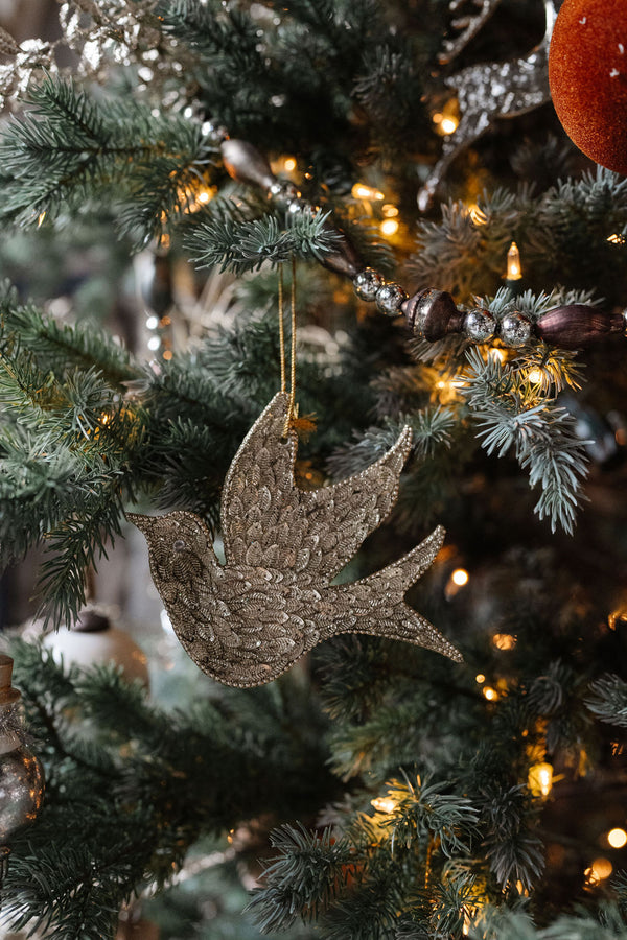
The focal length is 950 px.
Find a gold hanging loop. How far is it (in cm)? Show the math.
Pixel: (281, 329)
Endpoints: (280, 264), (283, 393)
Size in pixels = sqrt((283 - 280)^2 + (393 - 264)^2) = 129 px
Physical size ≈ 5.5 cm
Depth = focal length * physical size / size in pixels = 950 * 5.5 / 129 = 40.5 cm
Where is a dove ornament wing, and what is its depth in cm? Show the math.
Pixel: (295, 510)
Endpoints: (222, 501), (393, 503)
Size in pixels = sqrt((393 - 222)^2 + (503 - 501)^2) = 171 px
Physical size ≈ 7.1 cm
Depth = focal length * physical size / size in pixels = 950 * 7.1 / 171 = 39.4 cm
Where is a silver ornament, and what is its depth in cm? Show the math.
Pixel: (285, 562)
Endpoints: (160, 593), (439, 527)
Size in pixels = sqrt((439 - 160)^2 + (593 - 527)^2) = 287 px
Physical size ≈ 11.9 cm
Depth = focal length * physical size / size in pixels = 950 * 11.9 / 287 = 39.4 cm
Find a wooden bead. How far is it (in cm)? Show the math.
Pixel: (433, 314)
Endpoints: (402, 304), (462, 324)
Size in pixels = sqrt((462 - 402)^2 + (324 - 304)^2) = 63 px
Physical size ≈ 2.5 cm
Depth = focal length * physical size / size in pixels = 950 * 2.5 / 63 = 37.7 cm
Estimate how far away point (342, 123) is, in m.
0.478
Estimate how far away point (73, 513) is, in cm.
37.2
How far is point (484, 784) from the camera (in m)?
0.397
